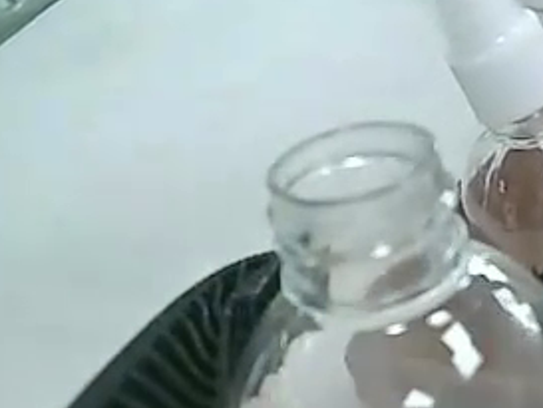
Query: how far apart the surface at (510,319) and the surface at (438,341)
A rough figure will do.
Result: about 1 cm
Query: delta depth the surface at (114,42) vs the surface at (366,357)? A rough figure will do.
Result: about 56 cm
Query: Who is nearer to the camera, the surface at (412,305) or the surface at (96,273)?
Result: the surface at (412,305)
